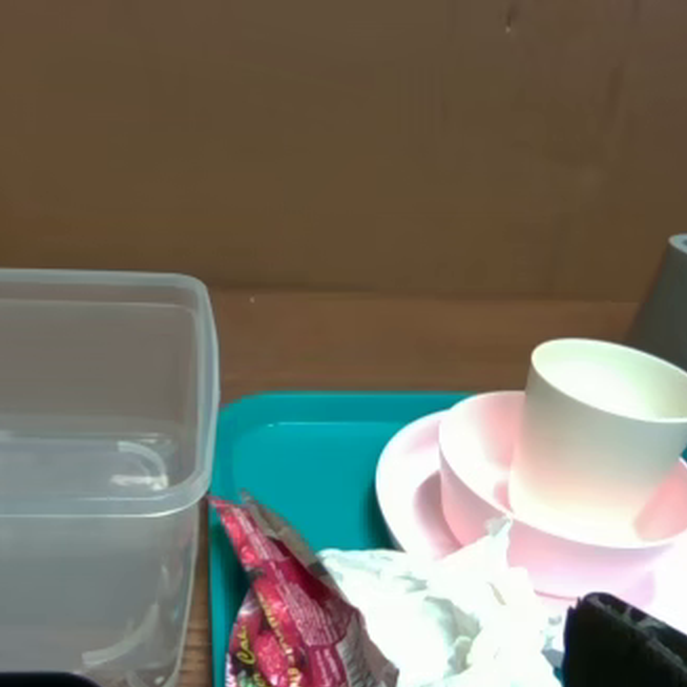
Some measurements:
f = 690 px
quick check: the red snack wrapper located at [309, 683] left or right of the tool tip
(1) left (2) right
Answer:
2
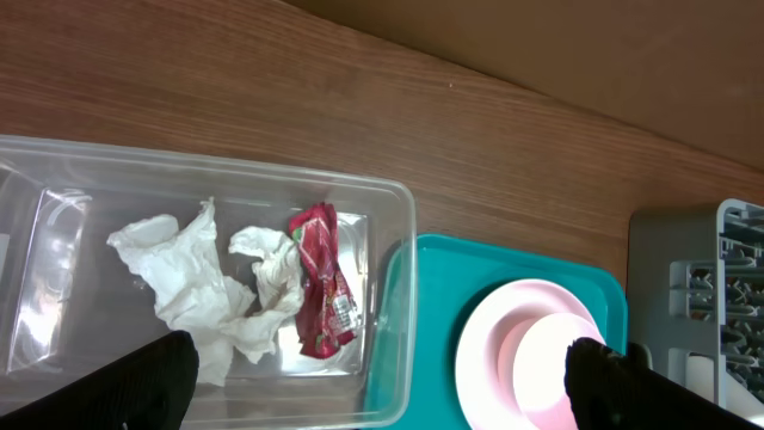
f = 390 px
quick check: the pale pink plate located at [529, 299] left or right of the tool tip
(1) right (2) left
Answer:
1
